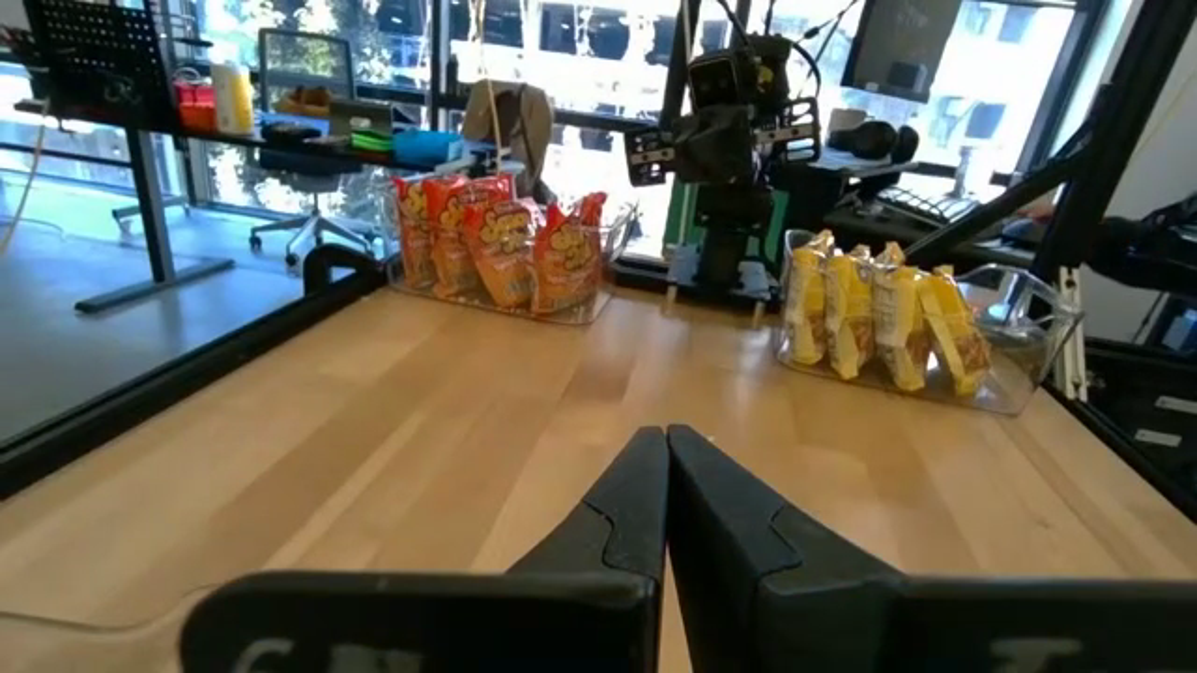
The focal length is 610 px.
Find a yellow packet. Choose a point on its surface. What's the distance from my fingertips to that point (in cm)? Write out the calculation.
Where the fingertips would meet: pixel (660, 448), depth ≈ 11.0 cm
Yellow packet: pixel (962, 346), depth ≈ 55.5 cm
Ahead = object depth - fingertip depth = 55.5 - 11.0 = 44.5 cm
Right of the fingertips ≈ 32.0 cm
Down from the fingertips ≈ -1.5 cm
Total distance = √(ahead² + right² + down²) = √(44.5² + 32.0² + (-1.5)²) = 54.8 cm
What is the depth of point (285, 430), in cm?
40.1
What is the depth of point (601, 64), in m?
3.30
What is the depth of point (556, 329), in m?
0.61
